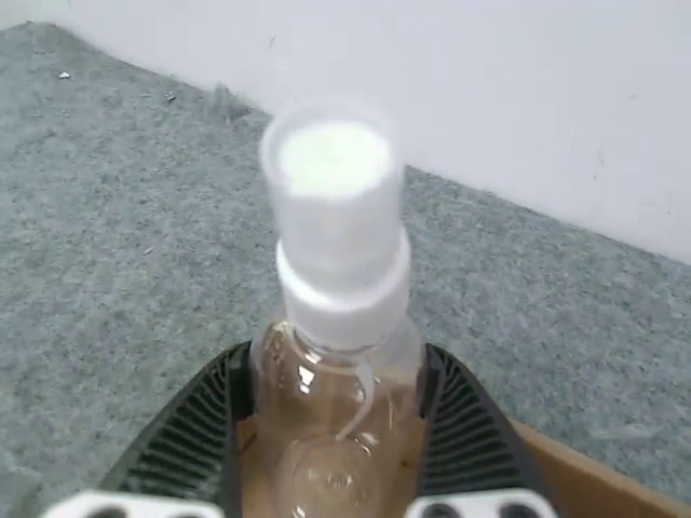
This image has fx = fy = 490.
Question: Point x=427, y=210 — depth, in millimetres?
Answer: 284 mm.

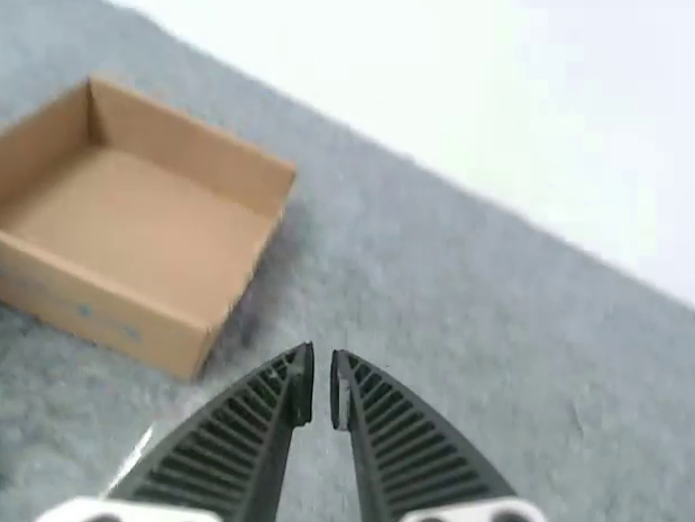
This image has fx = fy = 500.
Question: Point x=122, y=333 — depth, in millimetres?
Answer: 260 mm.

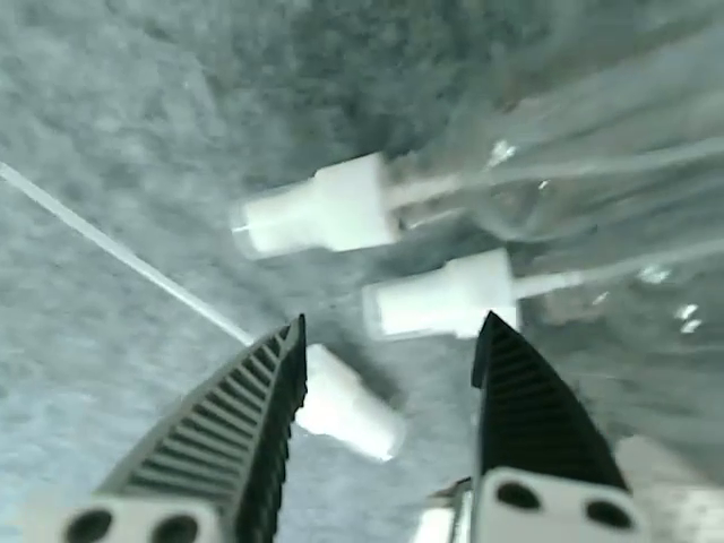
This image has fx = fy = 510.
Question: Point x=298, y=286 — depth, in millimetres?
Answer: 155 mm.

